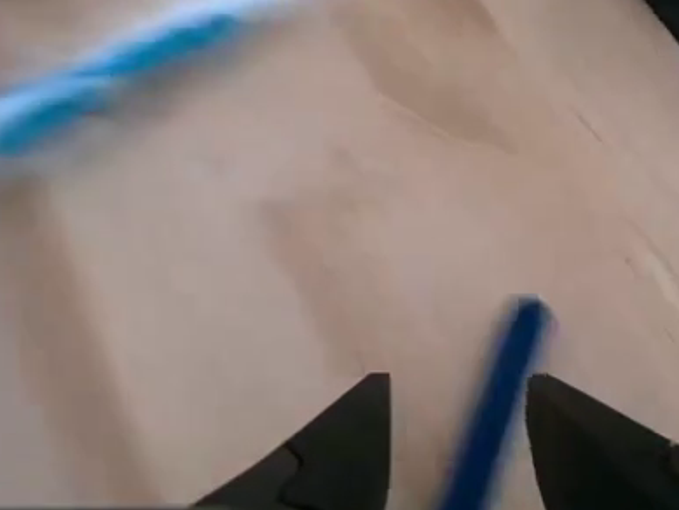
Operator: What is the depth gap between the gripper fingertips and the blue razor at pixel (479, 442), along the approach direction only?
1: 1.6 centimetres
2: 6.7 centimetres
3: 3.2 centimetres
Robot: 1: 1.6 centimetres
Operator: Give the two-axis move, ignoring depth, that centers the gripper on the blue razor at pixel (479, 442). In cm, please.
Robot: right 0.6 centimetres and down 1.9 centimetres
